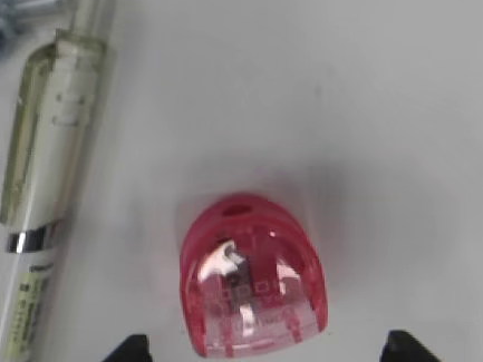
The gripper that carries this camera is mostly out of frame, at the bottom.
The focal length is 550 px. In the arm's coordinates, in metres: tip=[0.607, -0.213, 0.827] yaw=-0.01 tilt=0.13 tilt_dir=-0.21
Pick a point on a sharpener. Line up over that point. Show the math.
Sharpener: pixel (254, 277)
Spot straight below the gripper: (253, 301)
Gap right in the picture ≈ 0.000 m
Gap up in the picture ≈ 0.007 m
Picture right, in the arm's axes = (cos(yaw), sin(yaw)) = (cos(-0.01), sin(-0.01)) = (1.000, -0.010)
Picture up, in the arm's axes = (-sin(yaw), cos(yaw)) = (0.010, 1.000)
Move = gap right · picture right + gap up · picture up = 0.000 · (1.000, -0.010) + 0.007 · (0.010, 1.000) = (0.000, 0.007) m
New position = tip + move = (0.607, -0.213) + (0.000, 0.007) = (0.607, -0.206) m
Length of the move = √(0.000² + 0.007²) = 0.007 m
Already lined up (within 0.02 m)? 0.007 < 0.02, so yes
